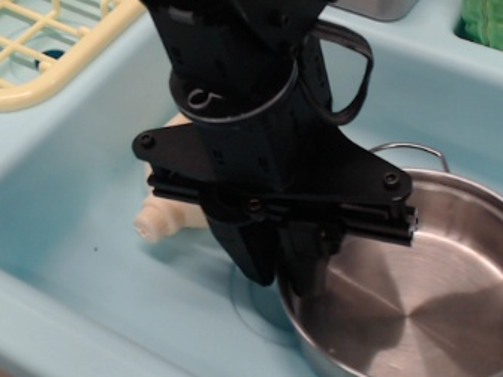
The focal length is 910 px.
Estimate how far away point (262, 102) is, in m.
0.27
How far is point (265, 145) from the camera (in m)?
0.28
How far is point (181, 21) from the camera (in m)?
0.25
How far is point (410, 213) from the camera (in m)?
0.30
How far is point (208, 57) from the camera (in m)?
0.26
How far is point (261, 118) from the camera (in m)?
0.27
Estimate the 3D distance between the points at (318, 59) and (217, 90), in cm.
5.0
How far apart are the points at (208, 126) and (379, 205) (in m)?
0.07
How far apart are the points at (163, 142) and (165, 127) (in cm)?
0.7
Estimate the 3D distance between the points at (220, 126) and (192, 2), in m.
0.04
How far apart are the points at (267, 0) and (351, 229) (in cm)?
10.5
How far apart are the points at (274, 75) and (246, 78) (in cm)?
1.5
